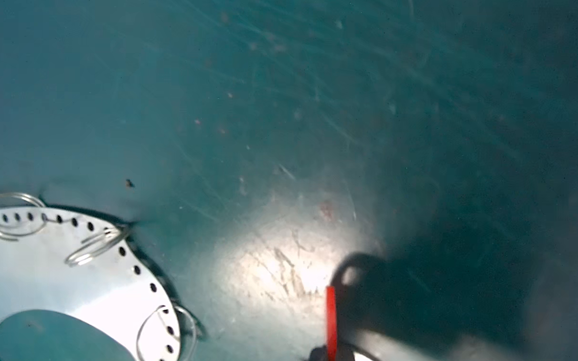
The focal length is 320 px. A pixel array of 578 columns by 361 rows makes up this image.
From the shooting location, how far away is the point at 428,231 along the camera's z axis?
91mm

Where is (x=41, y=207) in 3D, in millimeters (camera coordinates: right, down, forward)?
(-110, 11, 160)

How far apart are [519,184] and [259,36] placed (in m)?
0.085

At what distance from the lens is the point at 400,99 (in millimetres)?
87

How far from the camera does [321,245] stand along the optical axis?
106 mm

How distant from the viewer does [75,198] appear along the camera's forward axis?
15.2 cm

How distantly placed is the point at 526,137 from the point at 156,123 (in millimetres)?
119

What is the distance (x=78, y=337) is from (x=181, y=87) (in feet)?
0.435

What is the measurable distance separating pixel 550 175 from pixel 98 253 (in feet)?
0.552

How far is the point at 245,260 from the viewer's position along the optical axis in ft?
0.394

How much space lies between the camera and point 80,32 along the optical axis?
0.131 m

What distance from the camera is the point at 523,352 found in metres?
0.086

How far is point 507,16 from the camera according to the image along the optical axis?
7.3 centimetres

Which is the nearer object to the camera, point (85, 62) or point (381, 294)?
point (381, 294)

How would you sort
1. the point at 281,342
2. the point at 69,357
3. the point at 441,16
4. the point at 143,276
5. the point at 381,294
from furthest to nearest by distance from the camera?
the point at 69,357 → the point at 143,276 → the point at 281,342 → the point at 381,294 → the point at 441,16

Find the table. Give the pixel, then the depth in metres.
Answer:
[361,114], 0.092 metres

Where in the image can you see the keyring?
[96,246]

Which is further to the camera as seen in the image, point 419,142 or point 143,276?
point 143,276

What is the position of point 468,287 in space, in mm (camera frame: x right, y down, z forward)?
(53, 29, 89)
